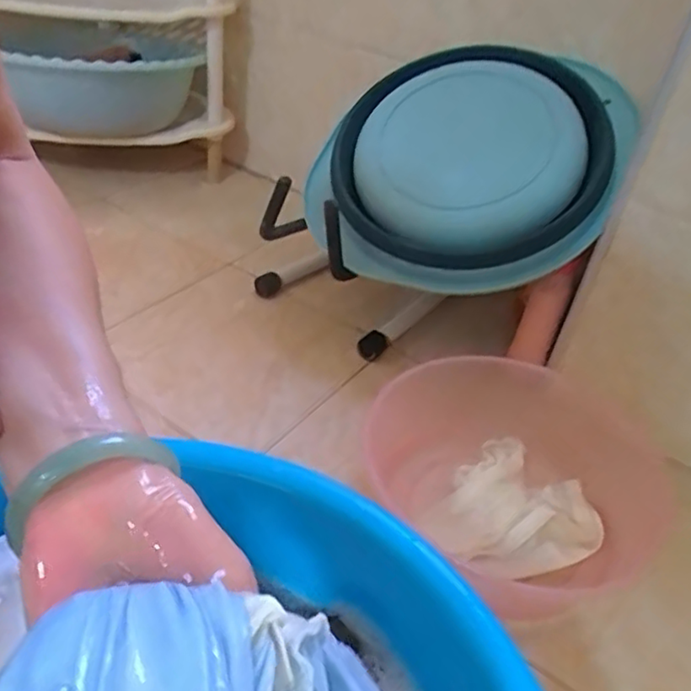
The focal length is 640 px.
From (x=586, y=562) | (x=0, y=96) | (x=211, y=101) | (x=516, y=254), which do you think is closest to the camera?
(x=0, y=96)

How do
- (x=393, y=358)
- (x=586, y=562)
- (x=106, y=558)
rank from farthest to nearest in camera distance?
1. (x=393, y=358)
2. (x=586, y=562)
3. (x=106, y=558)

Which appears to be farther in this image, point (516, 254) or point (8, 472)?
point (516, 254)

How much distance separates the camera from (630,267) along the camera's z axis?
2.198 ft

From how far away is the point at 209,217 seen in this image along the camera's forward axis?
1.093 m

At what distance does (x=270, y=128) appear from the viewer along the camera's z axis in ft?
3.929

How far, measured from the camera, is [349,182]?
79.5cm

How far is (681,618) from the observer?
59.9cm

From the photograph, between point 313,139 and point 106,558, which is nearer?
point 106,558

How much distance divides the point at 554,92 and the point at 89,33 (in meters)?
0.903

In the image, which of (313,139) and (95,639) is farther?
(313,139)

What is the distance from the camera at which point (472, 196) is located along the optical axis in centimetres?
79.5

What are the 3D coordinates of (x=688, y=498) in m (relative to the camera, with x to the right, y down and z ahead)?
(0.385, 0.172, 0.713)

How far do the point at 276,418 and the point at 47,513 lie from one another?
0.503 meters

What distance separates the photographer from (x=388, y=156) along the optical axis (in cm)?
82.4

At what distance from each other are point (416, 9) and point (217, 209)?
0.456 m

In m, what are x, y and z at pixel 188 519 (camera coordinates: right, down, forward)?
(-0.060, 0.067, 0.245)

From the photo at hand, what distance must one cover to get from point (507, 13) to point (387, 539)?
0.794 metres

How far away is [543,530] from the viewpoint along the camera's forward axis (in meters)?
0.619

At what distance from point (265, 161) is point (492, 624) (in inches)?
40.08

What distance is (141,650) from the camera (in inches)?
7.18

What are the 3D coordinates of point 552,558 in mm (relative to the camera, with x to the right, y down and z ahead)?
(197, 202, 605)

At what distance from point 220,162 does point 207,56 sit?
0.186 m
